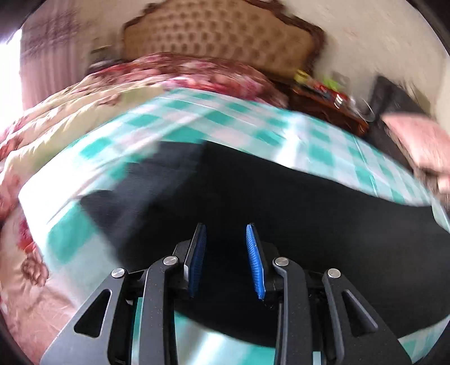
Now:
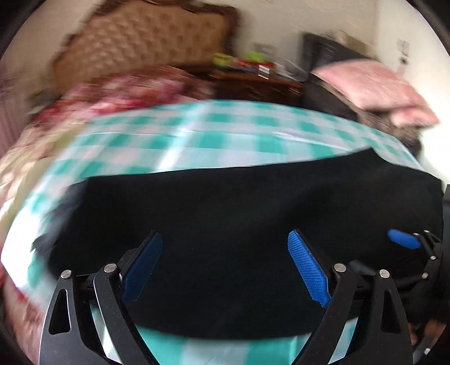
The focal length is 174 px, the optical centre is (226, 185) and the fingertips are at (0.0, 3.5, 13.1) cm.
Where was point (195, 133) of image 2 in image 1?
[302, 141]
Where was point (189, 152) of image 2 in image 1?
[304, 158]
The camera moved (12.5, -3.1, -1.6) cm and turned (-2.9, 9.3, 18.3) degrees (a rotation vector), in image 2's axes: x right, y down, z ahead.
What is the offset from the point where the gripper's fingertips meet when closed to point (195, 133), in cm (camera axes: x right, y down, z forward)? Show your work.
Match in image 1: (302, 141)
Lens distortion: too large to triangulate
Depth by eye ≈ 33.8 cm
Right of the camera ≈ -6.2 cm
Down from the camera ≈ -10.6 cm
From the fingertips = (right, down, depth) − fingertips = (-6.2, -10.6, 33.8) − (0.0, 3.5, 13.1) = (-6.2, -14.1, 20.7) cm
Between the fingers? no
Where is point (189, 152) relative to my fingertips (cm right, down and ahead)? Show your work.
Match in image 1: (304, 158)
Lens distortion: too large to triangulate
Depth by eye ≈ 29.3 cm
Right of the camera ≈ -6.3 cm
Down from the camera ≈ -5.8 cm
From the fingertips = (right, down, depth) − fingertips = (-6.3, -5.8, 29.3) − (0.0, 3.5, 13.1) = (-6.3, -9.3, 16.2) cm
Between the fingers? no
